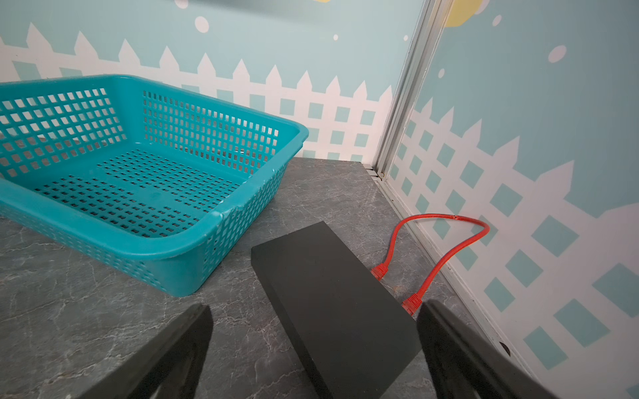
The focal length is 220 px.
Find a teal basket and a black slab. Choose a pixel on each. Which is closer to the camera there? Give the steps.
Teal basket: pixel (143, 169), depth ≈ 36.4 cm
Black slab: pixel (351, 330), depth ≈ 19.3 cm
Compare the depths: 19.3 < 36.4
Closer: black slab
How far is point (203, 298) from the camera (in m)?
0.218
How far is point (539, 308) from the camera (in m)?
0.244
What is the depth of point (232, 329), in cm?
20.1
